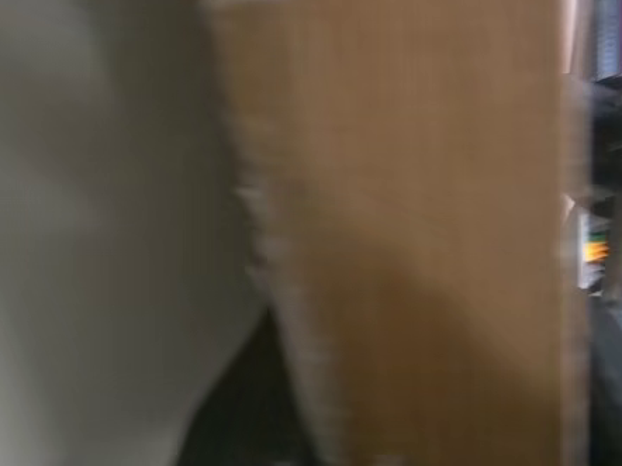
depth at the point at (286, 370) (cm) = 6.4
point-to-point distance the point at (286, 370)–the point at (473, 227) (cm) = 2.7
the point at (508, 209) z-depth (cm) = 5.4
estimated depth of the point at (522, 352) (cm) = 5.5
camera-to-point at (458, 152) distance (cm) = 5.4
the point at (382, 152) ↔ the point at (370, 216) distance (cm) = 0.6
